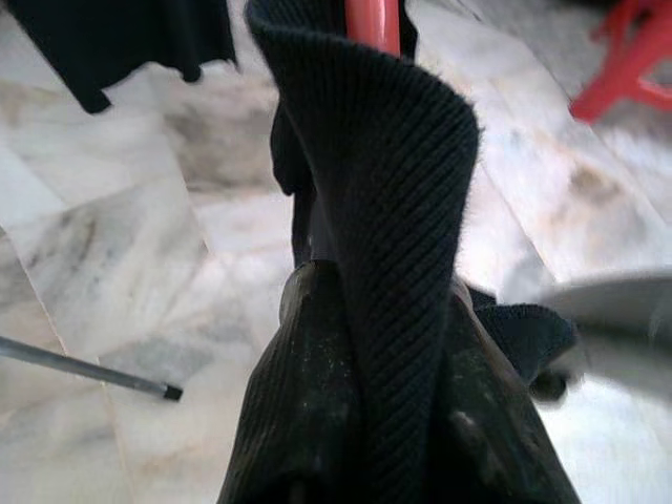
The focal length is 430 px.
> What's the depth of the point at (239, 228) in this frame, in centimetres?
87.0 cm.
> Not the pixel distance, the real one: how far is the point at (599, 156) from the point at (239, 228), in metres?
0.851 m.
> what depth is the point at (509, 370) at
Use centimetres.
6.1 cm.
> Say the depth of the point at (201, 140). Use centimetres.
94.3 cm.
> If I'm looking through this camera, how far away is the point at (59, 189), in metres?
0.884 m.
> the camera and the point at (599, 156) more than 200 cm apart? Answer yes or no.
No.
